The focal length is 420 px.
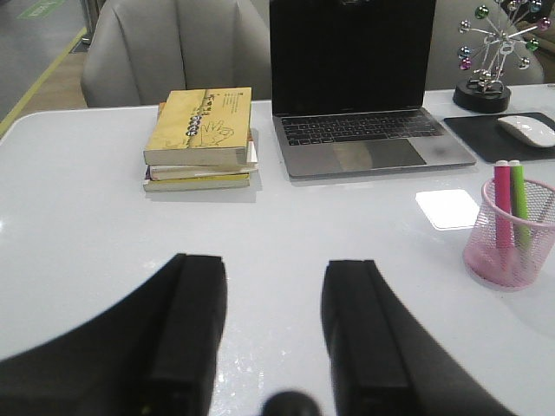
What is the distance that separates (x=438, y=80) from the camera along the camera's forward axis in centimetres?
109.7

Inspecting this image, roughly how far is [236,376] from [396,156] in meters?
0.438

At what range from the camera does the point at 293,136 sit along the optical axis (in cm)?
74.4

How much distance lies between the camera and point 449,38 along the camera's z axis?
1074 mm

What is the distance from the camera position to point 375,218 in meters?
0.578

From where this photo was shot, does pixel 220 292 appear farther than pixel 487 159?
No

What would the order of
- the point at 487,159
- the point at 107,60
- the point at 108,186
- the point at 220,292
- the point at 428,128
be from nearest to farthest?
the point at 220,292 → the point at 108,186 → the point at 487,159 → the point at 428,128 → the point at 107,60

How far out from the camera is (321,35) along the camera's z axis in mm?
755

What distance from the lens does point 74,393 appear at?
5.9 cm

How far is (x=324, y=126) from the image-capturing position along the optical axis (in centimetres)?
77.4

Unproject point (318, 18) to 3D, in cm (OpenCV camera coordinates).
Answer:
(7.0, -29.5, 74.1)

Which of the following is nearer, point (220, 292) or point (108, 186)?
point (220, 292)

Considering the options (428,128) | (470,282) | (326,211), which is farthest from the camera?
(428,128)

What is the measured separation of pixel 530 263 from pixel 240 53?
2.758 feet

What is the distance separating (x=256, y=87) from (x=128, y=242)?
0.669 m

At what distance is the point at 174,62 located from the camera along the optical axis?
1.086 metres

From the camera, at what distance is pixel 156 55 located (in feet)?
3.483

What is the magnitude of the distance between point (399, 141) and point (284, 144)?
0.644 feet

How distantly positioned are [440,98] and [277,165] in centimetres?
43.7

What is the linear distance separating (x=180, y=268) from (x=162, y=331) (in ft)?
0.085

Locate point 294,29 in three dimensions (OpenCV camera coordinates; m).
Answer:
(0.028, -0.277, 0.744)

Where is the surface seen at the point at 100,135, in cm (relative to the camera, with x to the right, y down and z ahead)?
(-31.5, -9.4, 75.6)

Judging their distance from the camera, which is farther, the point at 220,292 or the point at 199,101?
the point at 199,101
